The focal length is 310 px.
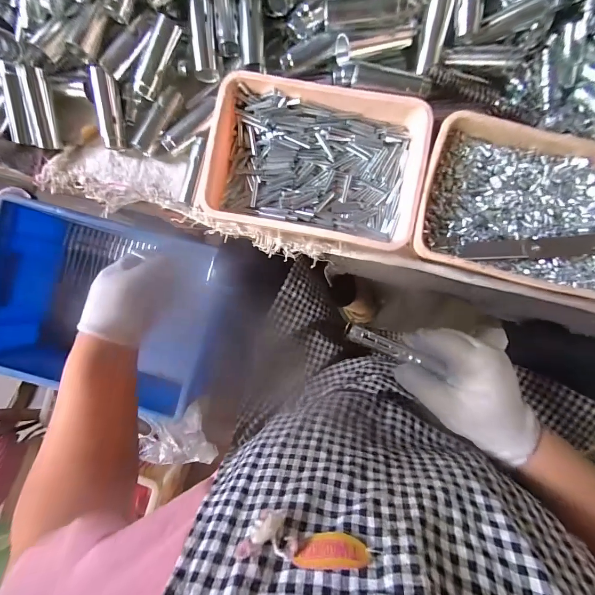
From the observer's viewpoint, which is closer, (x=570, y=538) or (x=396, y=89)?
(x=570, y=538)

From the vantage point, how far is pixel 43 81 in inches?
11.62

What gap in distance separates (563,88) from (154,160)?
419 mm

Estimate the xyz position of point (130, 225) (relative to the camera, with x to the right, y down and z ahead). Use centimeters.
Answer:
(-27.5, -11.8, 50.4)

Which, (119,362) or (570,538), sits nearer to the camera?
(570,538)

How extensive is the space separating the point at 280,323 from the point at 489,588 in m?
0.32

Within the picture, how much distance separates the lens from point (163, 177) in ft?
1.08

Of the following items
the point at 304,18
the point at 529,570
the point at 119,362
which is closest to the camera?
the point at 529,570

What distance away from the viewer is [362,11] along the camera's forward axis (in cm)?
26.3

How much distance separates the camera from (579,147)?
0.934 ft

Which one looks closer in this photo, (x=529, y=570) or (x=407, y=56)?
(x=529, y=570)

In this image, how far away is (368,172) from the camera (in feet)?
1.03

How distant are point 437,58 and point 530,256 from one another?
8.26 inches

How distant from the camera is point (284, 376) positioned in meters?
0.44

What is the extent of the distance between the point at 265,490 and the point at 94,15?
43.0 centimetres

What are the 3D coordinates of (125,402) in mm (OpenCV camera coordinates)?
(-186, 113, 331)

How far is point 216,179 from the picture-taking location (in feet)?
1.00

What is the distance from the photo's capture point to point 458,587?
6.39 inches

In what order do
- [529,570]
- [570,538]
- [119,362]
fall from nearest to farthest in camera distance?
1. [529,570]
2. [570,538]
3. [119,362]

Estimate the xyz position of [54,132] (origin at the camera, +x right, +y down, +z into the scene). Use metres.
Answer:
(-0.250, -0.170, 0.316)

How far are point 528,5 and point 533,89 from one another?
69mm

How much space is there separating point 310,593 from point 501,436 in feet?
0.67

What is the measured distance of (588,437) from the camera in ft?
1.31
